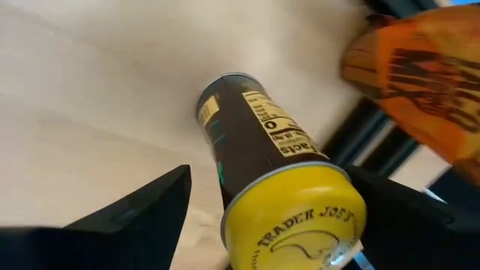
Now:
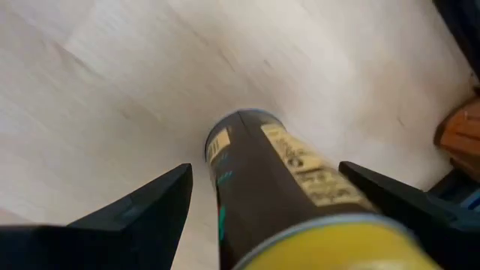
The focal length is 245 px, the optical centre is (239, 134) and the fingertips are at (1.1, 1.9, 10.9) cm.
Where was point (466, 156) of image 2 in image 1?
[364, 86]
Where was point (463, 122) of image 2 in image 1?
[356, 55]
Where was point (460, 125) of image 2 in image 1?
[355, 58]
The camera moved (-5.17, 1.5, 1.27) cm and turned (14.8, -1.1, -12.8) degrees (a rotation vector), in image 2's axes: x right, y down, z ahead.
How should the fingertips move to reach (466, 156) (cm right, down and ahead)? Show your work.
Match in image 1: (364, 86)
Lens distortion: small
Corrected for the turn = (364, 86) rotated by (-14.8, 1.1, 12.8) degrees = (370, 179)
Parallax in x = 370 - 466 = -96 px
Pixels from centre = 370 - 239 = 131 px
Depth = (focal length × move right - pixels from centre × move ahead) / parallax = (245 × (-5.17) - 131 × 1.27) / (-96) = (-1266.65 - 166.37) / (-96) = -1433.02 / (-96) = 14.9 cm
Right of the camera ≈ 14.0 cm
Down from the camera ≈ 1.3 cm
Offset = (right, down, depth) - fingertips = (14.0, 1.3, 14.9) - (1.1, 1.9, 10.9) = (12.9, -0.6, 4.0) cm
Between the fingers? no
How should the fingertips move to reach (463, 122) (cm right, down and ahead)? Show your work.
Match in image 1: (356, 55)
Lens distortion: small
Corrected for the turn = (356, 55) rotated by (-14.8, 1.1, 12.8) degrees = (365, 147)
Parallax in x = 365 - 463 = -98 px
Pixels from centre = 365 - 239 = 126 px
Depth = (focal length × move right - pixels from centre × move ahead) / parallax = (245 × (-5.17) - 126 × 1.27) / (-98) = (-1266.65 - 160.02) / (-98) = -1426.67 / (-98) = 14.6 cm
Right of the camera ≈ 13.5 cm
Down from the camera ≈ -0.7 cm
Offset = (right, down, depth) - fingertips = (13.5, -0.7, 14.6) - (1.1, 1.9, 10.9) = (12.4, -2.6, 3.7) cm
Between the fingers? no
